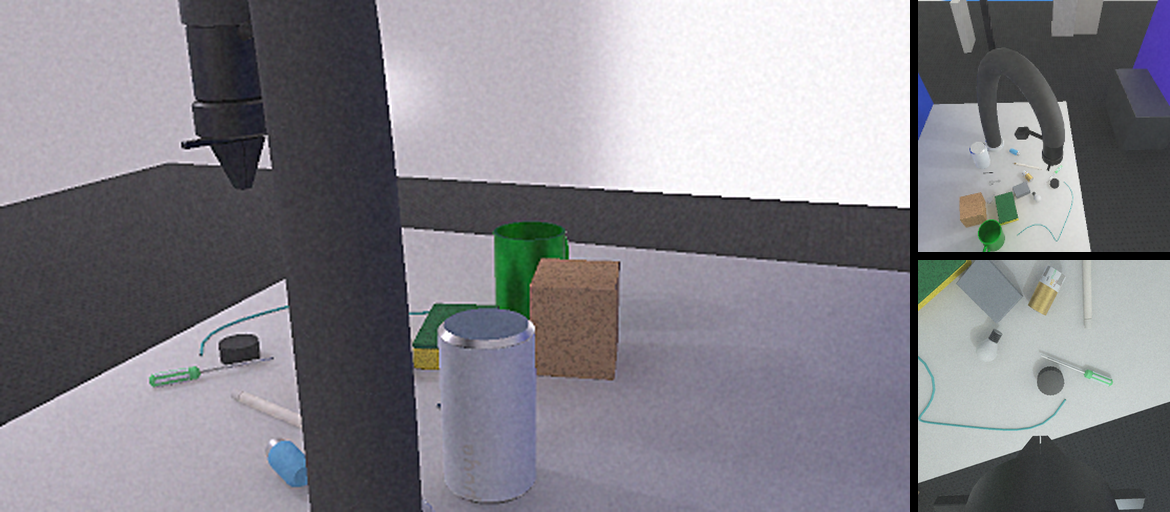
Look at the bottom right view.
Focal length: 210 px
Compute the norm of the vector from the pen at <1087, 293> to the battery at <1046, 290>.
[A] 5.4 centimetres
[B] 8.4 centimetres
[A] 5.4 centimetres
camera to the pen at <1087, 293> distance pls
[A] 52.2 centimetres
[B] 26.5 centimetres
[B] 26.5 centimetres
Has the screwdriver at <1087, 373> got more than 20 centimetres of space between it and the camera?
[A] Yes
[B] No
[A] Yes
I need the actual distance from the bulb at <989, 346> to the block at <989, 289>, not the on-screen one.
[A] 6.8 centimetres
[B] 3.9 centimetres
[A] 6.8 centimetres
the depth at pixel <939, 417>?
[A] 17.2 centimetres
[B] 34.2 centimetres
[B] 34.2 centimetres
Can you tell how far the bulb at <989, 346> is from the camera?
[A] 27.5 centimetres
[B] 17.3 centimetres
[A] 27.5 centimetres
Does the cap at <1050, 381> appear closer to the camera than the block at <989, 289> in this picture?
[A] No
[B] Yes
[A] No
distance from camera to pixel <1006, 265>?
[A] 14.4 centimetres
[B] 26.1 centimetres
[B] 26.1 centimetres
